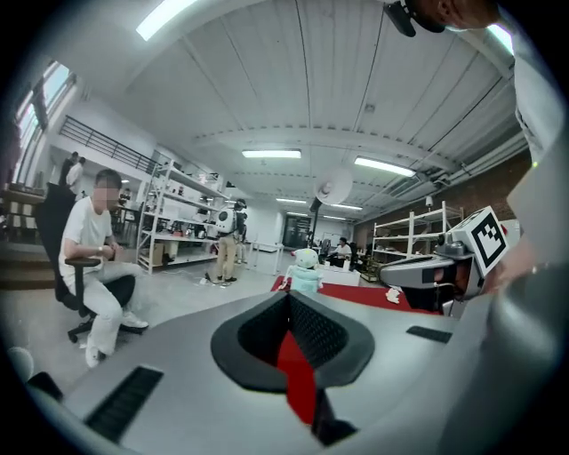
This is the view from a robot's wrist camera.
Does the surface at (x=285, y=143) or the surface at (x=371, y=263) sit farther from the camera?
The surface at (x=371, y=263) sits farther back.
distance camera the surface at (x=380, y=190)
Depth: 3.5 m.
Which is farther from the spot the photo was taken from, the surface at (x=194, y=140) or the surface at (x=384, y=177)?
The farther one is the surface at (x=384, y=177).
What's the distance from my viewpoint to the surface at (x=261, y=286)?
It's roughly 2.4 m from the lens.
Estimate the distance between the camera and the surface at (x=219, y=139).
It's roughly 2.3 m from the lens.
